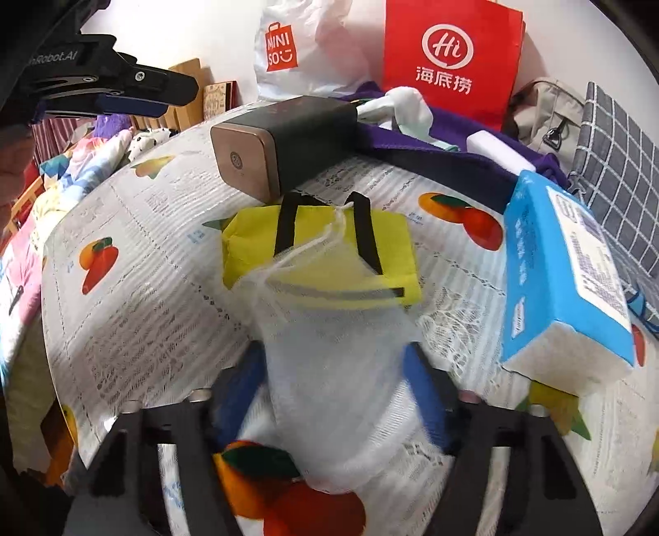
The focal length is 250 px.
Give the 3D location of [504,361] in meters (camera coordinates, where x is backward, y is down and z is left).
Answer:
(-0.113, 0.045, -0.094)

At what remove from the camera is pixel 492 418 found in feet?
0.196

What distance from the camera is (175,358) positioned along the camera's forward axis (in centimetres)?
11.7

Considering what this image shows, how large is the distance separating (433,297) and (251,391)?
11.5 centimetres

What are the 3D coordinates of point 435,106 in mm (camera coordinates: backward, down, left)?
(-330, -292, -170)

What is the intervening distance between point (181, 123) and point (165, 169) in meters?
0.777

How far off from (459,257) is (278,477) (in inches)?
6.96

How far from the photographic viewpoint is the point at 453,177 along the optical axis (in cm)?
21.5

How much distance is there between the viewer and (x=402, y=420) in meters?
0.104

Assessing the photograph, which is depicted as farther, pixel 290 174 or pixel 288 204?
pixel 290 174

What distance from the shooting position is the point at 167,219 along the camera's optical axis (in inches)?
7.37

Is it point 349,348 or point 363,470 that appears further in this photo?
point 349,348

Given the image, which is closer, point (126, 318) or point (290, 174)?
point (126, 318)

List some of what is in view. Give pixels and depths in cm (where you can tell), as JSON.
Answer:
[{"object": "white mesh pouch", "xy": [330, 355]}, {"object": "yellow bag", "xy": [255, 237], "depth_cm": 14.0}, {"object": "counter", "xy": [136, 322], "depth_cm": 12.8}]

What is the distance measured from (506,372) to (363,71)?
1.642 feet

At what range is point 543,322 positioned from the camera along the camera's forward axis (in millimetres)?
84

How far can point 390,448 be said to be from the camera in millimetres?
96

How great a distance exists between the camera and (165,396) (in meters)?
0.103
